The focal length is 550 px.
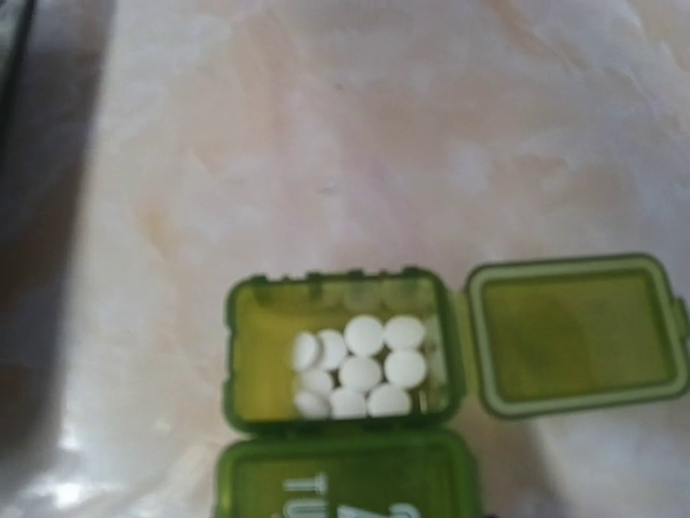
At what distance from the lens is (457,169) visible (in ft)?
0.47

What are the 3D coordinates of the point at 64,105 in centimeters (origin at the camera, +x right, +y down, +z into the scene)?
(-9.1, -5.1, 16.6)

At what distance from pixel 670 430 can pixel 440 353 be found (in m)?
0.07

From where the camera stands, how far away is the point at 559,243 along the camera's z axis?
0.435ft

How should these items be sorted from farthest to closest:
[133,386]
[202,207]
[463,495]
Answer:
1. [202,207]
2. [133,386]
3. [463,495]

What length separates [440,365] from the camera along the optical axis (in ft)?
0.29

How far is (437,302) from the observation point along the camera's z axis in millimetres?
92

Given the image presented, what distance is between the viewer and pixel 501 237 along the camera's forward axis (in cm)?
13.4

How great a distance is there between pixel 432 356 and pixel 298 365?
0.02 m

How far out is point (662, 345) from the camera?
0.289 ft

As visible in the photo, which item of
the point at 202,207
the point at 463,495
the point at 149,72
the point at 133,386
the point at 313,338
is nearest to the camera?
the point at 463,495

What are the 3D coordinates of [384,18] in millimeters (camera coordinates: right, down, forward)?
(15, -79, 172)

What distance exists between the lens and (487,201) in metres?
0.14

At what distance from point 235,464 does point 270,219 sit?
0.245 ft

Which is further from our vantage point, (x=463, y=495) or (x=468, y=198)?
(x=468, y=198)

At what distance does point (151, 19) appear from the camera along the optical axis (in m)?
0.18

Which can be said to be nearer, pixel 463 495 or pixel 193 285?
pixel 463 495

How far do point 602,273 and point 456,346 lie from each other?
1.25 inches

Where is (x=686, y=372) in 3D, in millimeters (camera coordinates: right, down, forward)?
(60, 20, 85)

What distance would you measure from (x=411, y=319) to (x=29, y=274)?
107mm

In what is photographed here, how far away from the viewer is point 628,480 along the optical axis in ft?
0.35

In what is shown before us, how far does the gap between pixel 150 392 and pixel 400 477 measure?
7.1 centimetres
